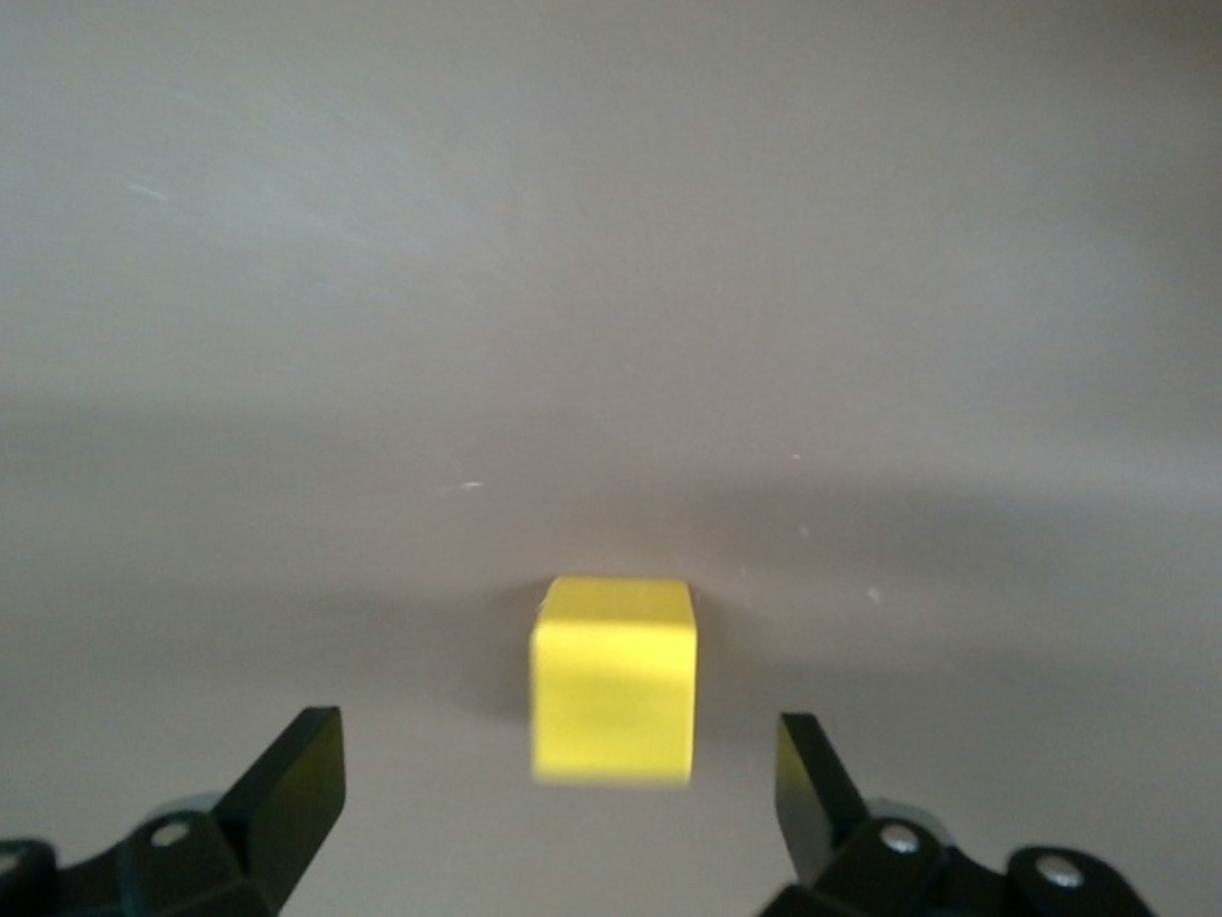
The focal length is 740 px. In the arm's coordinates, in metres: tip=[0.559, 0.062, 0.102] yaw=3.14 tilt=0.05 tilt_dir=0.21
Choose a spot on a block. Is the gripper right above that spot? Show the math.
Block: pixel (613, 679)
Going straight down, the gripper lands at: (587, 634)
Error right in the image: about 0.008 m
Error up in the image: about -0.014 m
Image right, in the arm's axes = (cos(yaw), sin(yaw)) = (cos(3.14), sin(3.14)) = (-1.000, 0.002)
Image up, in the arm's axes = (-sin(yaw), cos(yaw)) = (-0.002, -1.000)
Move = error right * image right + error up * image up = 0.008 * (-1.000, 0.002) + (-0.014) * (-0.002, -1.000) = (-0.008, 0.014) m
Goal = tip + move = (0.559, 0.062) + (-0.008, 0.014) = (0.551, 0.076) m
Distance to move = sqrt((-0.008)^2 + 0.014^2) = 0.016 m
Lined up (within 0.02 m)? 0.016 < 0.02, so yes
